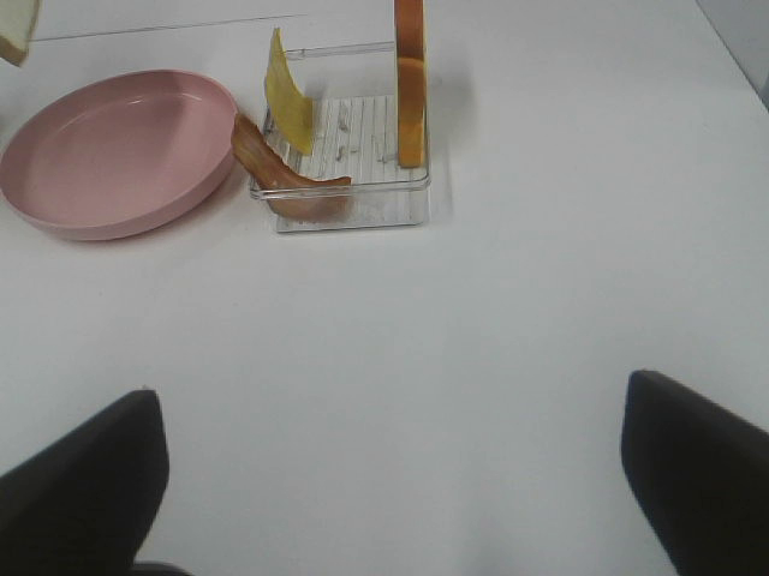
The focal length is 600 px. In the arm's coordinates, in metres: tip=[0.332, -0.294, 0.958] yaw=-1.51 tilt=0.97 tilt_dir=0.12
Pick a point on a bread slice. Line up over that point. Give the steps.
Bread slice: at (12, 41)
Spot straight below the gripper: below the image
Error right in the image ≈ -0.248 m
Error up in the image ≈ 0.304 m
Image right, in the arm's axes = (cos(yaw), sin(yaw)) = (cos(-1.51), sin(-1.51)) = (0.061, -0.998)
Image up, in the arm's axes = (-sin(yaw), cos(yaw)) = (0.998, 0.061)
Move = error right × image right + error up × image up = -0.248 × (0.061, -0.998) + 0.304 × (0.998, 0.061) = (0.288, 0.266) m
New position = tip + move = (0.332, -0.294) + (0.288, 0.266) = (0.620, -0.028) m
Distance to move = √(0.288² + 0.266²) = 0.392 m
Already lined up (within 0.02 m)? 0.392 ≥ 0.02, so no
